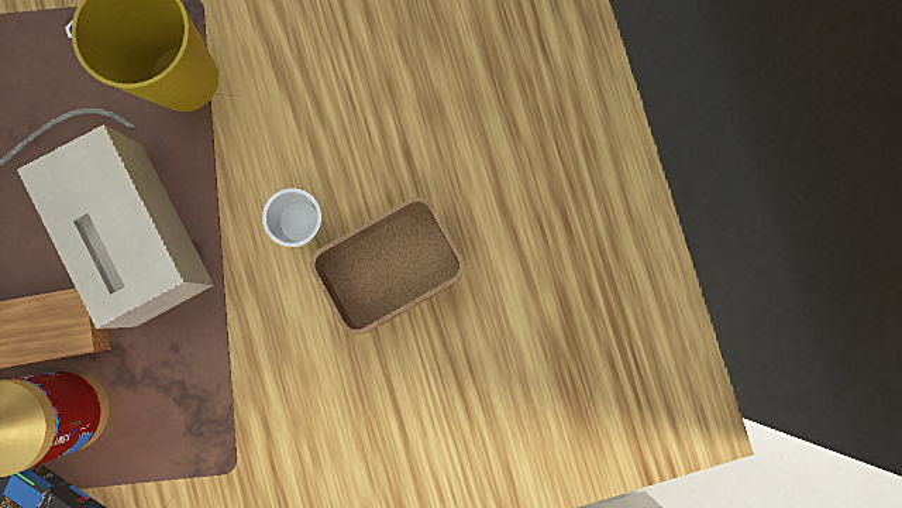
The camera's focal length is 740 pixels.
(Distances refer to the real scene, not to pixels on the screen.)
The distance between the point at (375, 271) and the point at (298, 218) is 81 mm.
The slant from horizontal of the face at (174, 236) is 90 deg.
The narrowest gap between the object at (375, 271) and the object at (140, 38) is 164 mm.
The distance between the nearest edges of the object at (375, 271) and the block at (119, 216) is 92 mm.
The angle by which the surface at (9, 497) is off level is 20 deg.
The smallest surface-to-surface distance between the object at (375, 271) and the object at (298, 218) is 12 mm.
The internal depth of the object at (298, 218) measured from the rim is 32 mm.
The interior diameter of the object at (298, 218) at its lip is 42 mm.
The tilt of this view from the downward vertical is 4 deg.
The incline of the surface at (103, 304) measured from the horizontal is 0 deg.
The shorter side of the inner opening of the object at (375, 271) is 69 mm.
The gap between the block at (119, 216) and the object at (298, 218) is 66 mm.
